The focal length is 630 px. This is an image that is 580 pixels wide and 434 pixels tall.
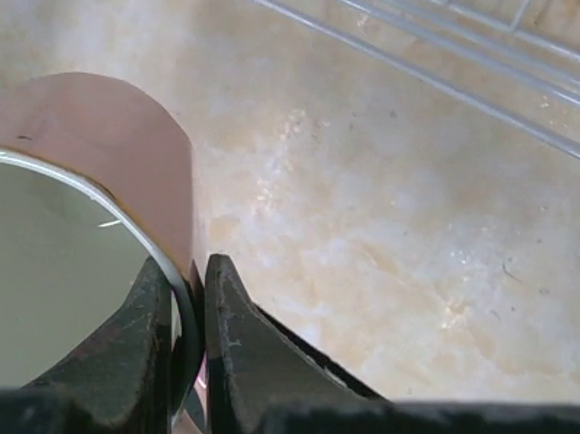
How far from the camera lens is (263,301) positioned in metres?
0.368

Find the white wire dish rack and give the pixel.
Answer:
(409, 44)

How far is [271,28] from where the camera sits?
33.5cm

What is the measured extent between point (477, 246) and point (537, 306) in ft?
0.117

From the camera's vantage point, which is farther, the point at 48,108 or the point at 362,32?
the point at 362,32

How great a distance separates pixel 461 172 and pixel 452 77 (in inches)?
1.70

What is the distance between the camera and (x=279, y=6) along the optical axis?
32.8 cm

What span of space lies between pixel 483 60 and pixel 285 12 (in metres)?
0.110

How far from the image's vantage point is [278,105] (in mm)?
340

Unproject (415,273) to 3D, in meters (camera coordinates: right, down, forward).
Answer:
(0.060, 0.027, 0.319)

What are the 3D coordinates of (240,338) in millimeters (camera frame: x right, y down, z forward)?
(-7, 18, 93)

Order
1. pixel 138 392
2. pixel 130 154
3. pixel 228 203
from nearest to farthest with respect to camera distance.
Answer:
pixel 138 392, pixel 130 154, pixel 228 203

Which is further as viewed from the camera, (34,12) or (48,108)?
(34,12)

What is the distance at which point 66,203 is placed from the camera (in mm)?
175

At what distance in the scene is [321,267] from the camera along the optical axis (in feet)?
1.132

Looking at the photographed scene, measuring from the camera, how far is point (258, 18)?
1.107ft

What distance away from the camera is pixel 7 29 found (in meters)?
0.445

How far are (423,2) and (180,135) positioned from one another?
0.165 metres

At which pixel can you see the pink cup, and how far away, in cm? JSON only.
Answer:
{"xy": [103, 137], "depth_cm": 13.9}
